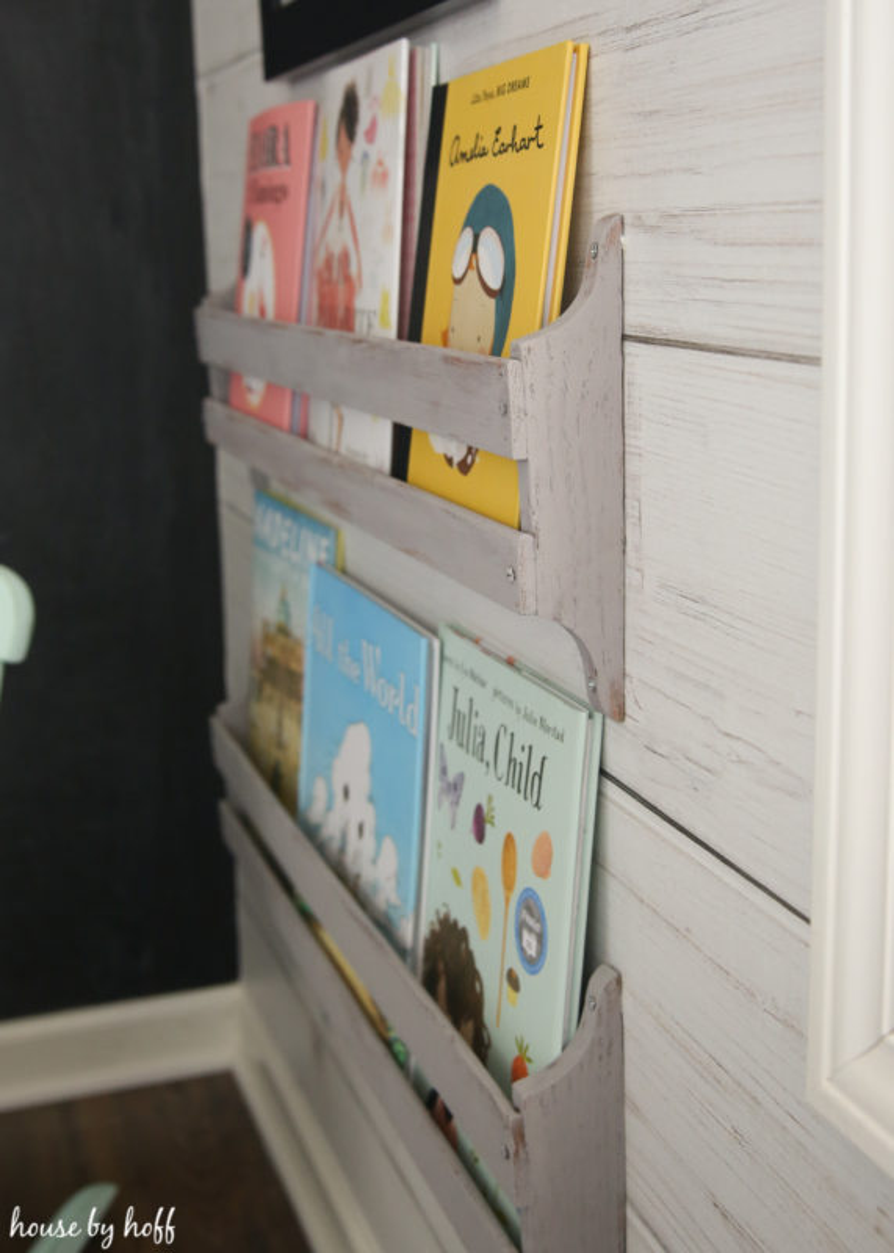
Looking at this picture, how long is the yellow picture book at (492, 238)? -> 0.23m.
From where this photo was taken, how far away is the pink book at (274, 241)? -> It's roughly 1.37m from the lens.
From the yellow picture book at (492, 238), how far is the pink book at (274, 241)? -> Roughly 0.38m.
